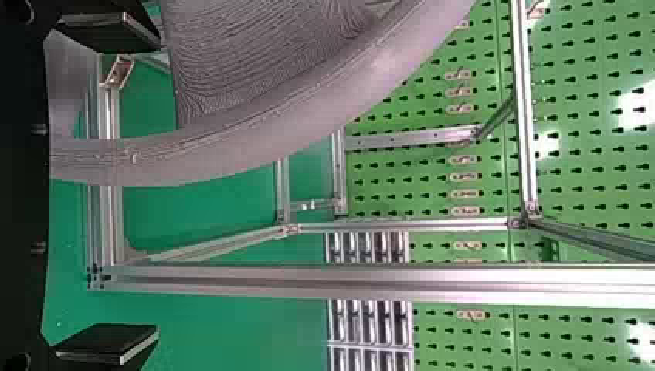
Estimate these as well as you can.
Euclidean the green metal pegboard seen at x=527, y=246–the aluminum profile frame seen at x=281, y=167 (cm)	73.9
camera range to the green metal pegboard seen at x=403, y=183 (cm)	102.3
